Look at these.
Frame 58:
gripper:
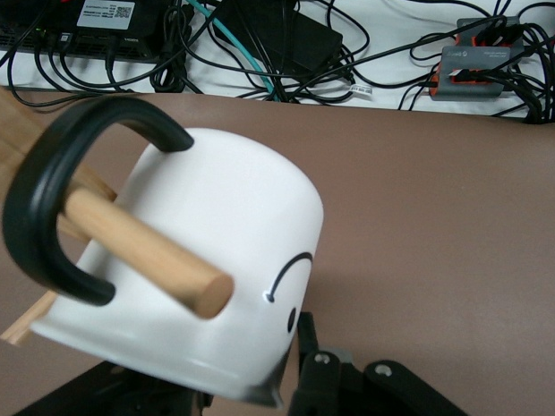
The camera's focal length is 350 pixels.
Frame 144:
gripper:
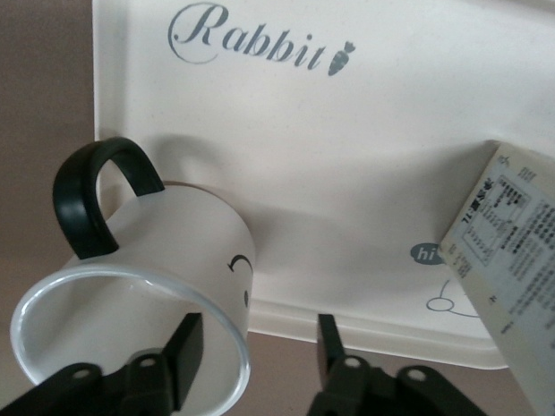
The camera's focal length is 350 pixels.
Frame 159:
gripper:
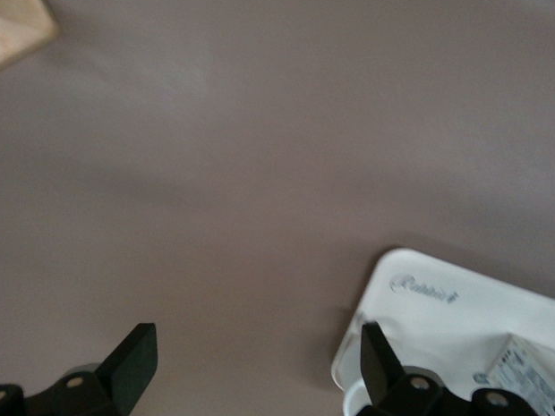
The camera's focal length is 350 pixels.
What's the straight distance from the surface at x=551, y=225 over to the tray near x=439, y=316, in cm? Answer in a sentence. I get 17.6 centimetres.
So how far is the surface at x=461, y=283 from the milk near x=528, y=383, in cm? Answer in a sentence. That's roughly 13.0 centimetres.
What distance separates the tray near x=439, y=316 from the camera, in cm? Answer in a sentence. It's roughly 45.2 centimetres from the lens.
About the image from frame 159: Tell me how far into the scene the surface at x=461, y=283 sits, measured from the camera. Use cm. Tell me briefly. Roughly 43.9 centimetres.
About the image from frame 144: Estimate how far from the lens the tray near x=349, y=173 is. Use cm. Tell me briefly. Maybe 19.2 centimetres.
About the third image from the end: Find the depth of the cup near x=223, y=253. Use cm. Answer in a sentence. The camera is 10.8 centimetres from the cup near x=223, y=253.
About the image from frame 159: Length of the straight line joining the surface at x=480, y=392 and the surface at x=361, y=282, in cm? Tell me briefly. roughly 36.0 centimetres
